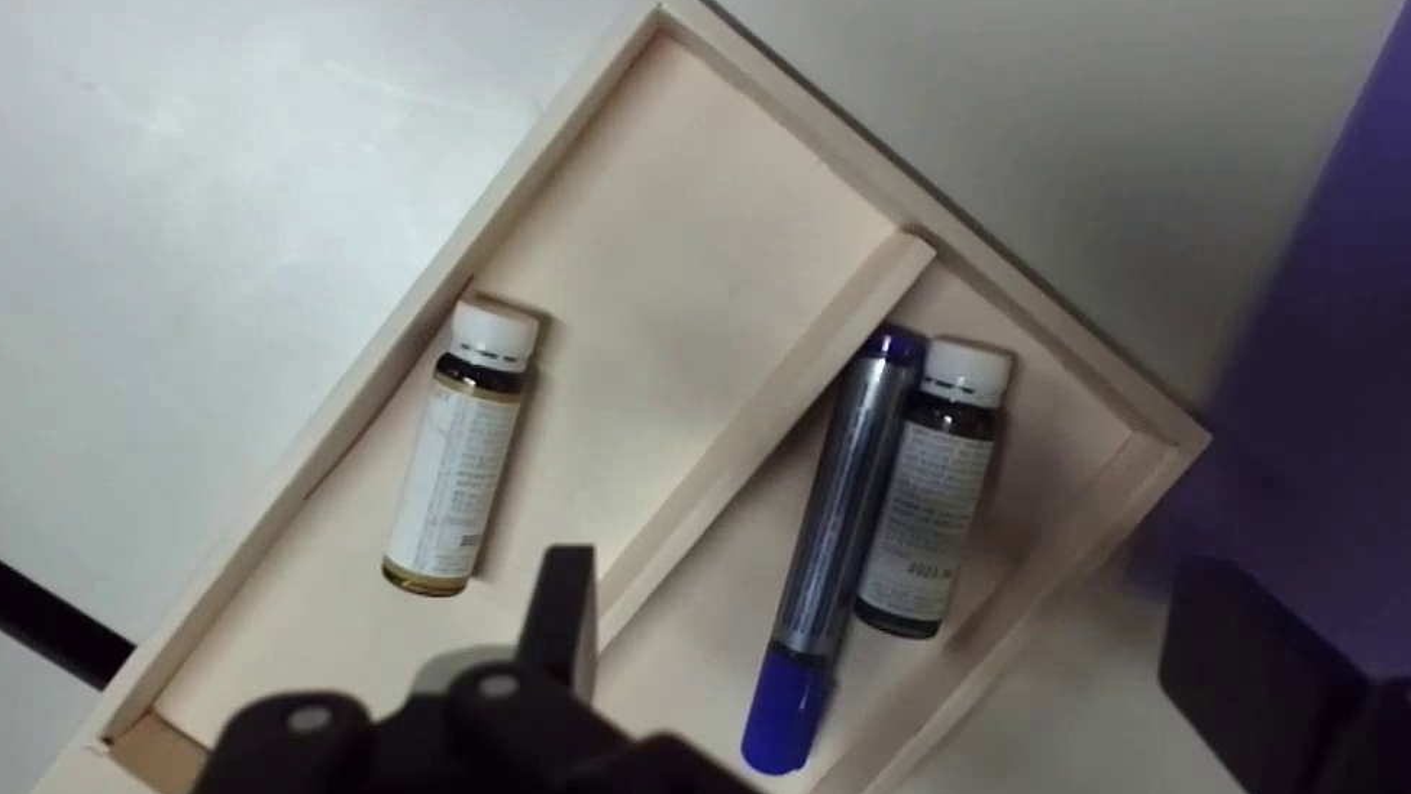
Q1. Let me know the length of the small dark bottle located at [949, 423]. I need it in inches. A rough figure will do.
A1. approx. 3 inches

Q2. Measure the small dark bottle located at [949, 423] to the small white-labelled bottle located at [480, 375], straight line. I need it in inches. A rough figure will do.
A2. approx. 5 inches

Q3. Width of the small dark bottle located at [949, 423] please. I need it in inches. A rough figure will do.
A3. approx. 1 inch

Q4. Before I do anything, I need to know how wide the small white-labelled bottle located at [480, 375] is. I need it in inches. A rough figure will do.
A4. approx. 1 inch

